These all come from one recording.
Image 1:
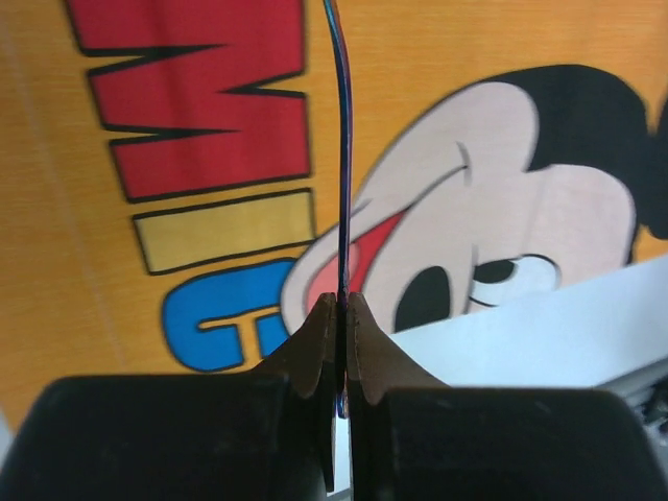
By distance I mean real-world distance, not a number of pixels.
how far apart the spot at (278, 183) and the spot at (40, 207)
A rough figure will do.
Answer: That's roughly 85 millimetres.
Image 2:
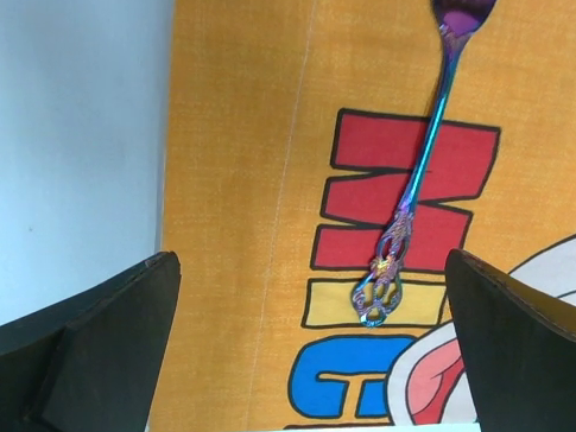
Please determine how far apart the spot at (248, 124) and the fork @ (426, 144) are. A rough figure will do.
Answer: 74 millimetres or so.
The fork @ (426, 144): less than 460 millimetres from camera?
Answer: yep
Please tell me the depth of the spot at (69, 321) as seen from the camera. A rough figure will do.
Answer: The spot at (69, 321) sits about 92 millimetres away.
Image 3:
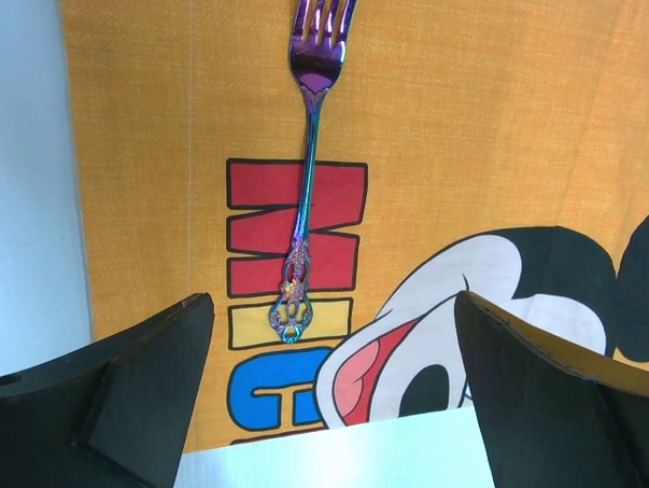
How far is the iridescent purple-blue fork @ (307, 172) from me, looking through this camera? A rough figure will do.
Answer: Estimated at 213 millimetres.
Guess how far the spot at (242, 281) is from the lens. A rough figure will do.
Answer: 226 millimetres.
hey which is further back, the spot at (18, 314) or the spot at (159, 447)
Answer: The spot at (18, 314), I'd say.
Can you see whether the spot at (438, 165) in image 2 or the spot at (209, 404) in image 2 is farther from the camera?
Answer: Looks like the spot at (209, 404) in image 2.
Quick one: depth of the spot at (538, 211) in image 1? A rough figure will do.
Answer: The depth is 241 millimetres.
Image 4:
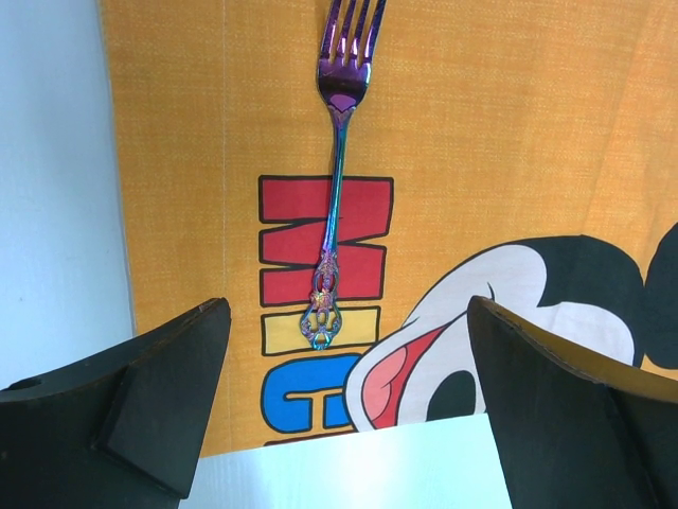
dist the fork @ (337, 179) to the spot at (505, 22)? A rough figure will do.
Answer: About 121 millimetres apart.
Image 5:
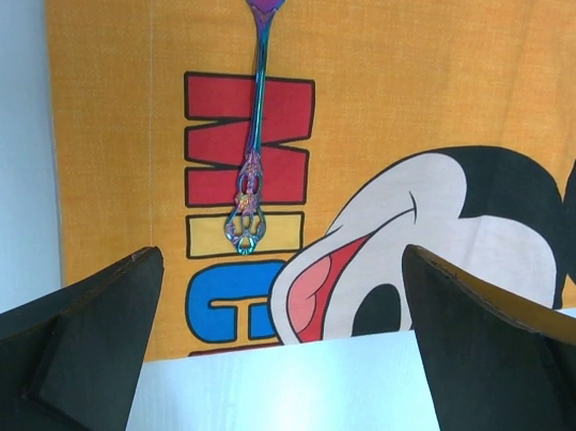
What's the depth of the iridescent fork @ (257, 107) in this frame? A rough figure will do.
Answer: Close to 230 millimetres.
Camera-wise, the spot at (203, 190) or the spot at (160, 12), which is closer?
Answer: The spot at (160, 12) is closer to the camera.
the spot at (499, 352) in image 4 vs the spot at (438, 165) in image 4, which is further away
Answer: The spot at (438, 165) in image 4 sits farther back.
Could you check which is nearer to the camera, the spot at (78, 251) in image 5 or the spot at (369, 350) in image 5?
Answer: Pretty sure it's the spot at (78, 251) in image 5.
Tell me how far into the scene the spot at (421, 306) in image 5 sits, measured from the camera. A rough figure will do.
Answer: About 132 millimetres.
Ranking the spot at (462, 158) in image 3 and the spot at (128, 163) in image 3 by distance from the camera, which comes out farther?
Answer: Probably the spot at (462, 158) in image 3.
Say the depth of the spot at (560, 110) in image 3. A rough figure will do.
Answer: Approximately 248 millimetres.
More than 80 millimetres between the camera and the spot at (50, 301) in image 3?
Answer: yep
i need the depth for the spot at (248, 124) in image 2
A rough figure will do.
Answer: It's roughly 178 millimetres from the lens.
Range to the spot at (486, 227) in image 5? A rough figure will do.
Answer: It's 317 millimetres away.
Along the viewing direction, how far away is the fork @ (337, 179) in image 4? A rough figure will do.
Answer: About 217 millimetres from the camera.
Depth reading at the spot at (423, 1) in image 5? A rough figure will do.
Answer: About 241 millimetres from the camera.
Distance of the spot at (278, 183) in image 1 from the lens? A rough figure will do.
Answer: About 171 millimetres from the camera.
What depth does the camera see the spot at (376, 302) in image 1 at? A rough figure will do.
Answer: That's 227 millimetres.
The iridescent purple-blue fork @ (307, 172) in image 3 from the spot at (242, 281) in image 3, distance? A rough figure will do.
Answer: The distance is about 67 millimetres.
